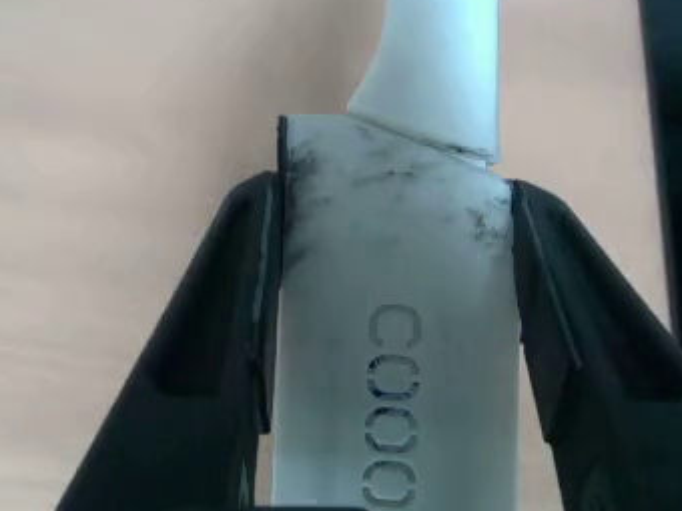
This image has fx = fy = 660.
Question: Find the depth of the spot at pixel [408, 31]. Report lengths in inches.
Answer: 5 inches

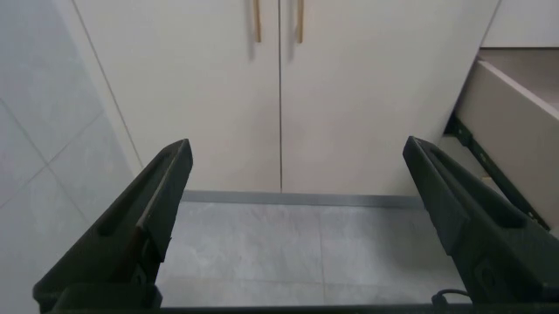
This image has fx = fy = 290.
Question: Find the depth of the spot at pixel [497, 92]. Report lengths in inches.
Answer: 22 inches

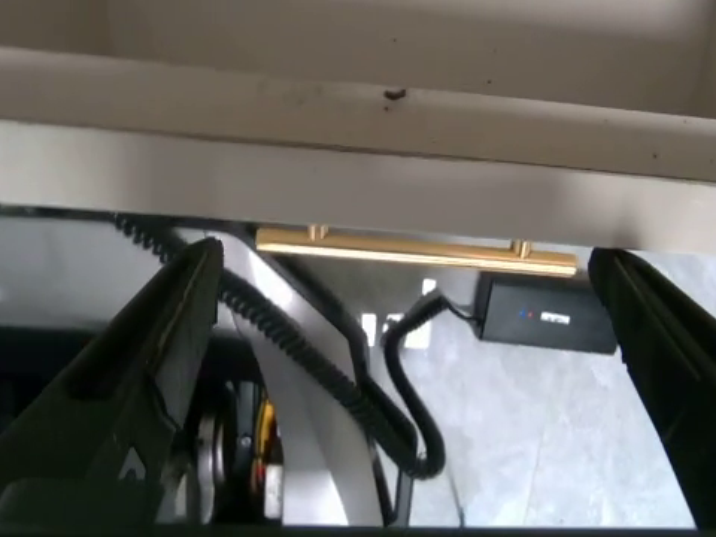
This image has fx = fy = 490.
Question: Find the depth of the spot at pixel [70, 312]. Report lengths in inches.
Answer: 18 inches

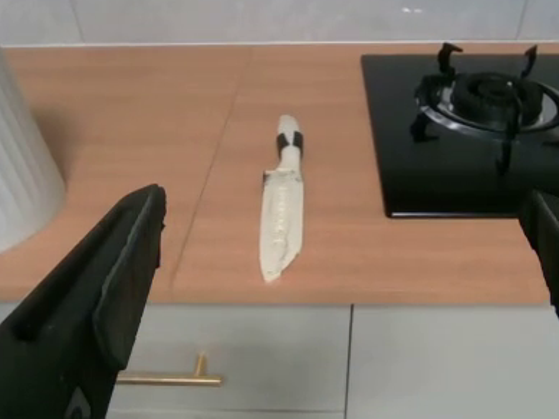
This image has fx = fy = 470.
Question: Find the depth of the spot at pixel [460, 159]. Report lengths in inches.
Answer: 20 inches

